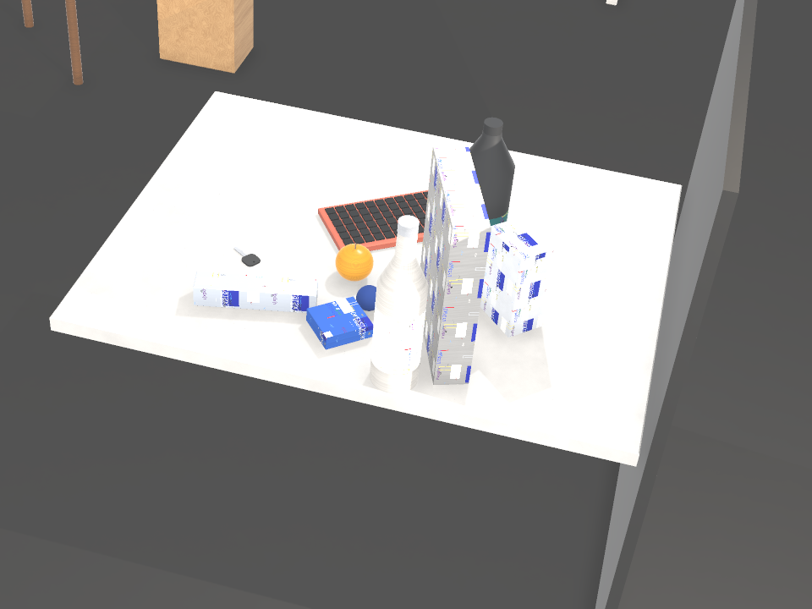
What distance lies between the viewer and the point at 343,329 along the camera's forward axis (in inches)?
81.70

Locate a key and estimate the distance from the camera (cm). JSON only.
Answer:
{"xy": [248, 258], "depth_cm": 223.2}

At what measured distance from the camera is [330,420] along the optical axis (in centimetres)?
282.7

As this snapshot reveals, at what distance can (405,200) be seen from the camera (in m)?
2.380

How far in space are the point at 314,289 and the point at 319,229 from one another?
0.218 metres

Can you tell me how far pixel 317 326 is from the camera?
2.082 m

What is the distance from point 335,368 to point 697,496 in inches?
41.13

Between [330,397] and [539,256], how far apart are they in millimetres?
959

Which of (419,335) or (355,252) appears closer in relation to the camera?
(419,335)

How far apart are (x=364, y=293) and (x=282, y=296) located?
0.441ft

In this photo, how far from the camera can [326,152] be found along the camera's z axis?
2504 millimetres

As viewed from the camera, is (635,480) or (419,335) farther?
(635,480)

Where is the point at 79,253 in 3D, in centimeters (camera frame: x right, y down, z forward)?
(-80.0, -12.5, 320.1)

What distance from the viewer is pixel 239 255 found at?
2.241 meters

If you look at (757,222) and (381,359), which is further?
(757,222)

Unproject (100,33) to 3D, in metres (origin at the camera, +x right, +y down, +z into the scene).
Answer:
(-0.942, -0.835, 4.030)

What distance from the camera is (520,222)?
2101 millimetres

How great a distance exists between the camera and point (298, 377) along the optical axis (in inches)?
79.94

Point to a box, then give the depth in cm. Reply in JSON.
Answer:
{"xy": [517, 277], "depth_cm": 205.2}
